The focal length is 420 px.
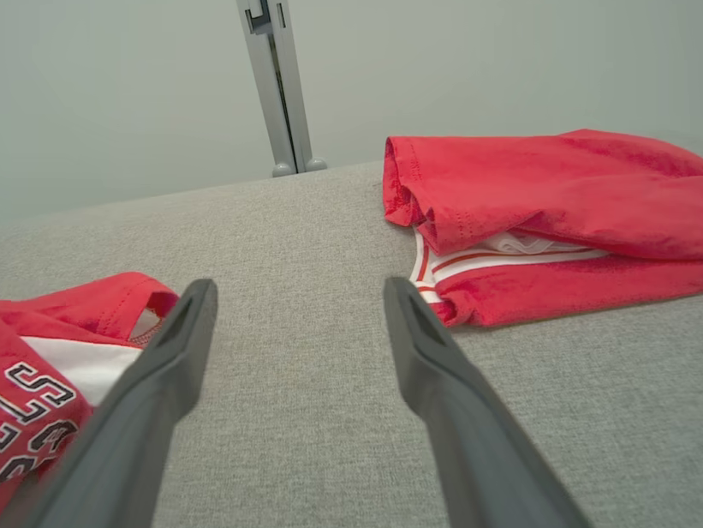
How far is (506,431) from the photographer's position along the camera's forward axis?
72 mm

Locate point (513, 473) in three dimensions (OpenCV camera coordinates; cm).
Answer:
(2.3, 3.0, 6.6)

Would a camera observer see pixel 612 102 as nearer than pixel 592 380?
No

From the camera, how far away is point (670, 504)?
17.9 centimetres

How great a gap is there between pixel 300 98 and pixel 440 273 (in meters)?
0.574

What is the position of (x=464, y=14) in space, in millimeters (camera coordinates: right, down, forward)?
(174, -388, 681)

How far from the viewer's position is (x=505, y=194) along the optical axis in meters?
0.282

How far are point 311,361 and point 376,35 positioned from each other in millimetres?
619

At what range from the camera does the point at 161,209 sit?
421 millimetres

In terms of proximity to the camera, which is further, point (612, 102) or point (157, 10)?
point (612, 102)

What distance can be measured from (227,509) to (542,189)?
9.80 inches

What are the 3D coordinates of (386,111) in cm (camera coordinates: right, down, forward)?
(6.0, -26.8, 76.1)

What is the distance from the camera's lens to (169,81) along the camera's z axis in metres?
0.696

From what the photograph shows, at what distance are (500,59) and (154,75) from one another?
58.2 centimetres

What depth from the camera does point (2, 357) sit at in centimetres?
15.0

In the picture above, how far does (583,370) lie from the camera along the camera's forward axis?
225mm

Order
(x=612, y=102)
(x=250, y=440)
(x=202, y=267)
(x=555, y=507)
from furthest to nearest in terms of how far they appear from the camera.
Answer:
(x=612, y=102) > (x=202, y=267) > (x=250, y=440) > (x=555, y=507)

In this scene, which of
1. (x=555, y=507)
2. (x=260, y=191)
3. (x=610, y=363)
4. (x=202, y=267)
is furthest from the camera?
(x=260, y=191)

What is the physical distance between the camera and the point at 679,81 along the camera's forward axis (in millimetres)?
769

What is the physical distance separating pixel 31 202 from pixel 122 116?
304 mm

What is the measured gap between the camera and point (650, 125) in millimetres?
808

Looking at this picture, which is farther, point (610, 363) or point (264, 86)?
point (264, 86)

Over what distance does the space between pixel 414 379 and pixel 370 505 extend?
0.122 m
